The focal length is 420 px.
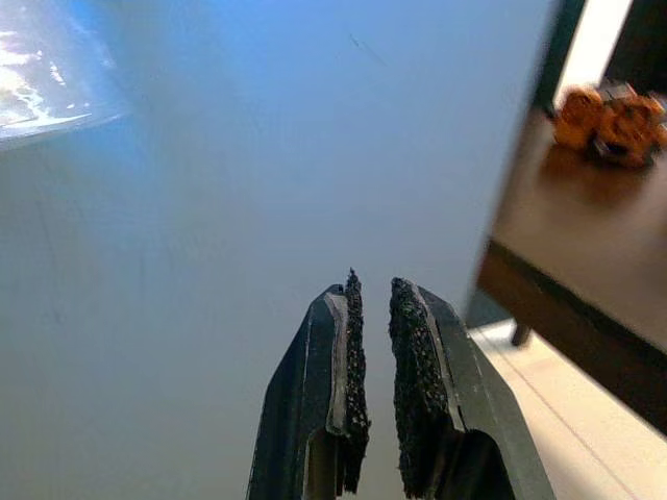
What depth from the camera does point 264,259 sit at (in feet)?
0.998

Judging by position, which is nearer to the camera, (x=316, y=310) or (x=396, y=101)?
(x=316, y=310)

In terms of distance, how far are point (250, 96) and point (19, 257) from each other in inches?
6.62

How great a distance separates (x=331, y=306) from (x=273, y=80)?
212 millimetres

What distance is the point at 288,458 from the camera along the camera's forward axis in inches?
2.52

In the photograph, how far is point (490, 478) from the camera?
0.213 ft

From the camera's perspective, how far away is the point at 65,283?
0.862 feet

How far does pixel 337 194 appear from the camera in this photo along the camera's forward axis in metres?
0.309

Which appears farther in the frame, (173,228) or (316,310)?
(173,228)

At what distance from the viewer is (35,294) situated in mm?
259

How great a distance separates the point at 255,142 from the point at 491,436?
0.242 metres

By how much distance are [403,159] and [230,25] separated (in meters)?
0.149

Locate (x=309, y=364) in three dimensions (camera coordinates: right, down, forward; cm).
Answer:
(-0.5, 2.2, 7.7)

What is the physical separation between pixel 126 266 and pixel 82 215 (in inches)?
1.61

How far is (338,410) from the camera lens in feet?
0.229

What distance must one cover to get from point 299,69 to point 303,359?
0.234m

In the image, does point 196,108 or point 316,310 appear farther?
point 196,108

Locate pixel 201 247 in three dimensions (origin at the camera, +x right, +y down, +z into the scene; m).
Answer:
(-0.089, 0.002, 0.286)

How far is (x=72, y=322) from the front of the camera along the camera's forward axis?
0.272 metres

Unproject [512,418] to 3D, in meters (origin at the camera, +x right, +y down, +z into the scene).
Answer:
(0.030, 0.029, 0.071)

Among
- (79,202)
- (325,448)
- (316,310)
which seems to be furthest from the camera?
(79,202)

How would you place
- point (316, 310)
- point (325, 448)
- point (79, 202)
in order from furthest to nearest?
point (79, 202)
point (316, 310)
point (325, 448)

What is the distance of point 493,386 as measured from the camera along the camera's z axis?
0.246 ft
